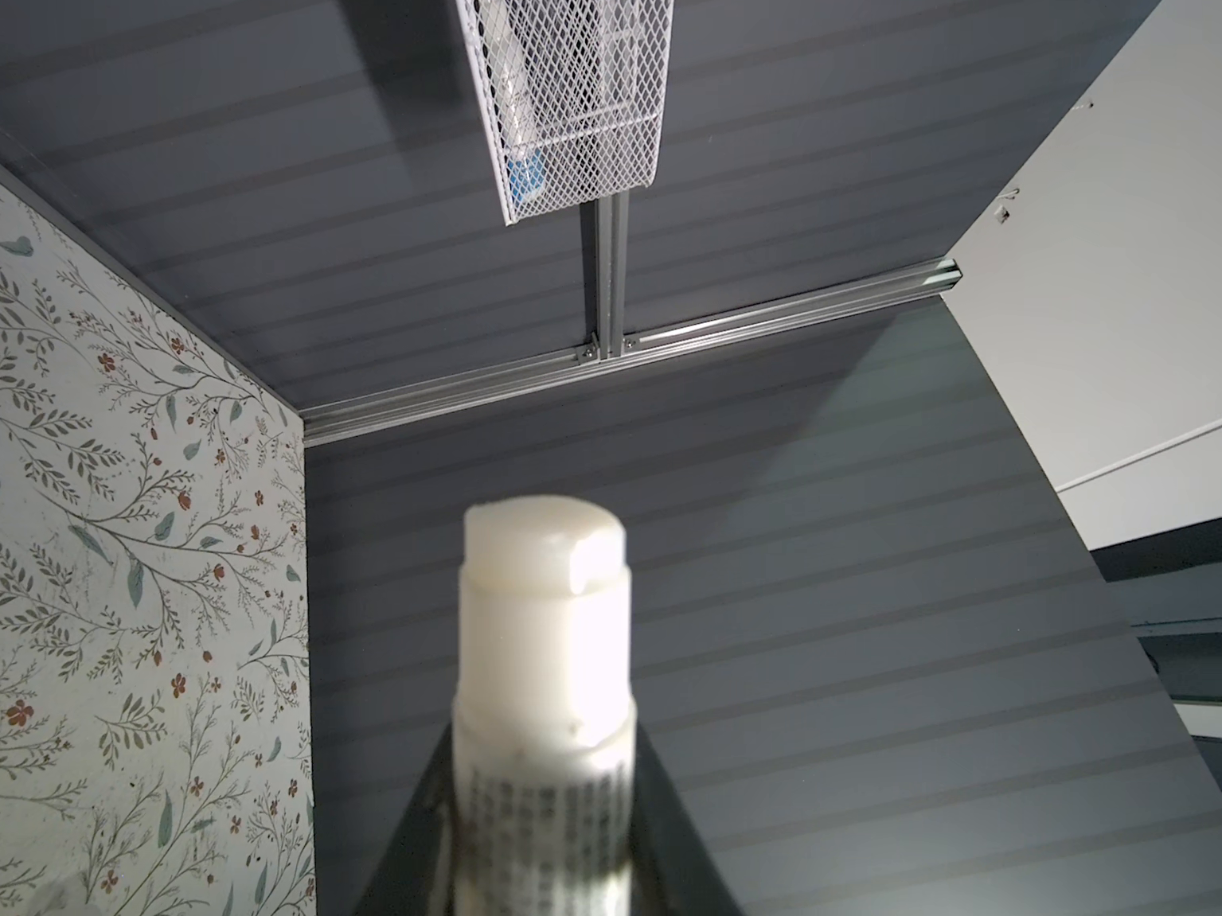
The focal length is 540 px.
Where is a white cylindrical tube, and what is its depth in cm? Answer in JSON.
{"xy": [542, 695], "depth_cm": 6.5}
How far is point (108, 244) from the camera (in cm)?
48.6
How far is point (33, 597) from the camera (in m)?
0.35
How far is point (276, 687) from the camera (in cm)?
57.5
